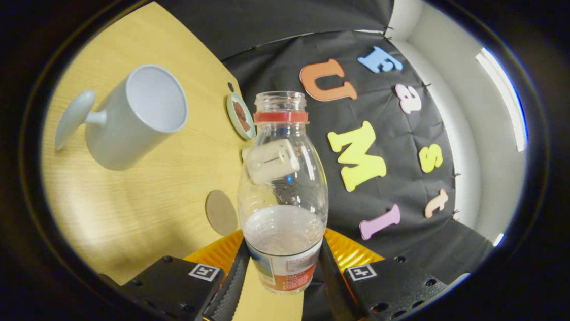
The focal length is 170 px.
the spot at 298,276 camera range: 0.10 m
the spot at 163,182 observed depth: 0.21 m
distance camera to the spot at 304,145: 0.09 m
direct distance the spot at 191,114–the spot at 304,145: 0.37 m
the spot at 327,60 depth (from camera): 0.86 m
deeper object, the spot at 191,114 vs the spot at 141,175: the spot at 191,114
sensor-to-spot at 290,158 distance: 0.09 m
